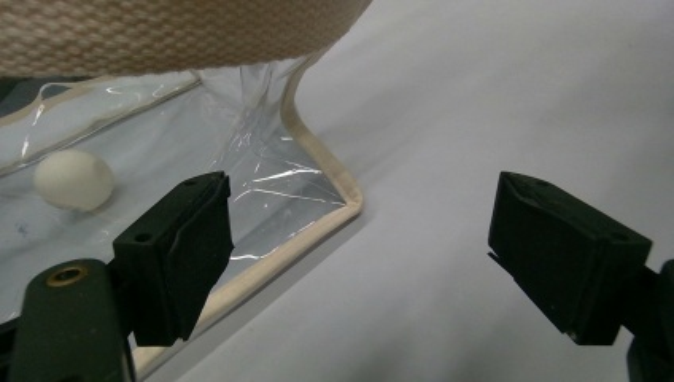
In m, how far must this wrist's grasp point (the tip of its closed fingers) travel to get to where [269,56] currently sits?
0.053

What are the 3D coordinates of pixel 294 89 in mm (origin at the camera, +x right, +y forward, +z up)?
(-22, 181, 53)

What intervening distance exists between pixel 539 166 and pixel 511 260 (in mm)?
128

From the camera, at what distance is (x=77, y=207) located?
22.5 centimetres

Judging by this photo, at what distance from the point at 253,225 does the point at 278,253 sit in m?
0.035

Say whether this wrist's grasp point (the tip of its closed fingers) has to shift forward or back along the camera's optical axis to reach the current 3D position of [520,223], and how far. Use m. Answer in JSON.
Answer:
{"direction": "back", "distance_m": 0.027}

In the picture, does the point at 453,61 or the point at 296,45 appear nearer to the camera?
the point at 296,45

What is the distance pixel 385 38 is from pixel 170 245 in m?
0.330

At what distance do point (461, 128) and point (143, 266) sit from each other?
0.683 ft

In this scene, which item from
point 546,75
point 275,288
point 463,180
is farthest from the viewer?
point 546,75

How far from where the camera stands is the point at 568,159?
194 millimetres

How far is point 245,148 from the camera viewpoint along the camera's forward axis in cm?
24.9

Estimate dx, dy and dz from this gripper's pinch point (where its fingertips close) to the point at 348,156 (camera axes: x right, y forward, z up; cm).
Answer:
(-0.2, 11.3, 2.4)

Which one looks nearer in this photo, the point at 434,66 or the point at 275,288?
the point at 275,288

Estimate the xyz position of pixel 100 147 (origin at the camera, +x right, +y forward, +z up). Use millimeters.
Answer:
(-193, 280, 36)

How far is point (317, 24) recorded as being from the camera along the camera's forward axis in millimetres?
81

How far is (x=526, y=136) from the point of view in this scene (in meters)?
0.213

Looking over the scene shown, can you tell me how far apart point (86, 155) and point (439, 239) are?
237mm

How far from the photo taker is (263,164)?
0.761ft

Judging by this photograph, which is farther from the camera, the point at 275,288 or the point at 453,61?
the point at 453,61

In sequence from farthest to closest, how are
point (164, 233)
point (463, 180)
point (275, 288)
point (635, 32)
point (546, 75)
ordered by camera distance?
point (635, 32), point (546, 75), point (463, 180), point (275, 288), point (164, 233)

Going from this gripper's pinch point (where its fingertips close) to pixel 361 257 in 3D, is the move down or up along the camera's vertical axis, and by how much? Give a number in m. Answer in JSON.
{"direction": "down", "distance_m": 0.030}

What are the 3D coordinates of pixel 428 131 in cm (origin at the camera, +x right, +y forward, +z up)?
(6.1, 23.1, 4.0)

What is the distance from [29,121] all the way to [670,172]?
19.57 inches

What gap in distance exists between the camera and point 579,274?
70mm

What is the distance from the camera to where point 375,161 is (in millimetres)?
217

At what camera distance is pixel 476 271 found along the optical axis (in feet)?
0.510
